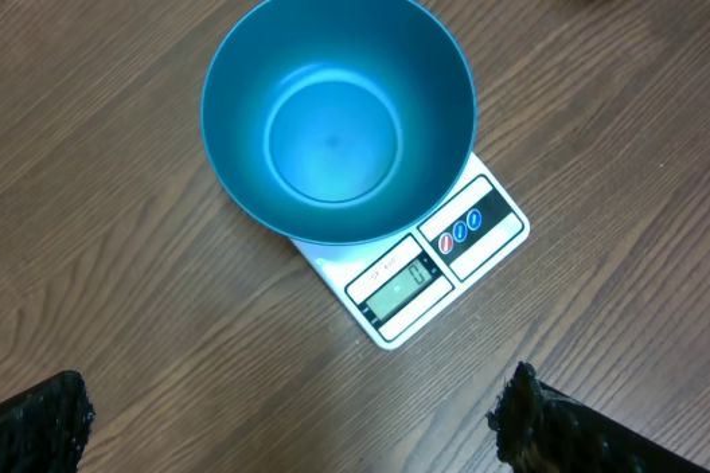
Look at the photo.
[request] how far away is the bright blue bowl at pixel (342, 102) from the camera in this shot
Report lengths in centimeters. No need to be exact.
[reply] 33 cm
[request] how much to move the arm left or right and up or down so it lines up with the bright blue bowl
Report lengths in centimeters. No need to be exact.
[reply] right by 3 cm, up by 2 cm
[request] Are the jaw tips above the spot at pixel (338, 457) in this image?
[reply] yes
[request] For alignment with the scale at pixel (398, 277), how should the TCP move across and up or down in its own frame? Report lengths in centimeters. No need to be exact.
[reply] right by 7 cm, down by 10 cm
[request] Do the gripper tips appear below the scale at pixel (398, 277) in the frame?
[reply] yes
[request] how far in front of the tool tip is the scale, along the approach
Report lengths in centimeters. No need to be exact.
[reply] 22 cm
